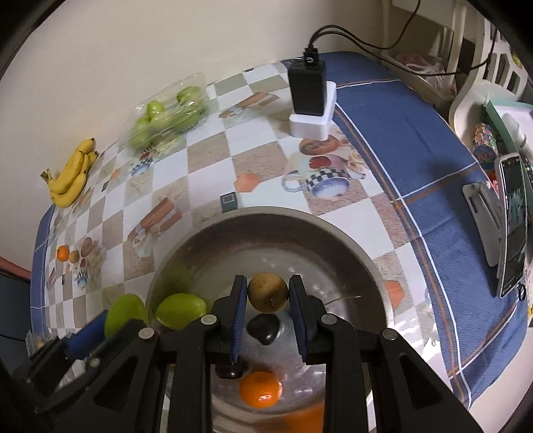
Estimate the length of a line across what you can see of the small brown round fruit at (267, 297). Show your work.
Actual size ≈ 2.6 cm
Opposite edges: (267, 272), (267, 313)
Apparent size = 313 − 272 = 41 px
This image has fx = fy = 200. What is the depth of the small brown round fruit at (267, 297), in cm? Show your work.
Depth = focal length × actual size ÷ apparent size = 200 × 2.6 ÷ 41 = 12.7 cm
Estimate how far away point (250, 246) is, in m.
0.206
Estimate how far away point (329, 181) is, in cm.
21.6
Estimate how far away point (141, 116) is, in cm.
32.5
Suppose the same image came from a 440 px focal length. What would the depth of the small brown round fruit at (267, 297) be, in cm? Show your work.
Depth = focal length × actual size ÷ apparent size = 440 × 2.6 ÷ 41 = 27.9 cm
